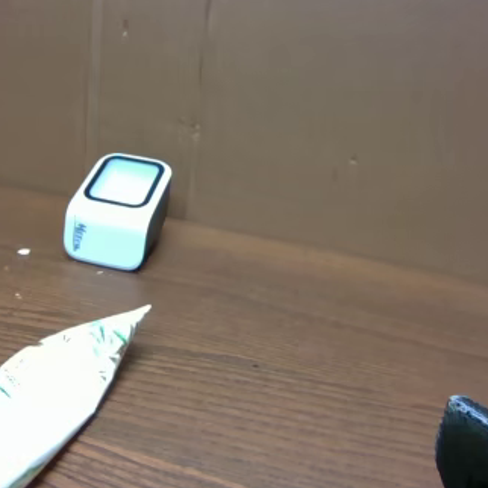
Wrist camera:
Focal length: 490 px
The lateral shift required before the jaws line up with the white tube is 0.10 meters to the left.
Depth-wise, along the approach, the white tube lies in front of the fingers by 0.16 meters.
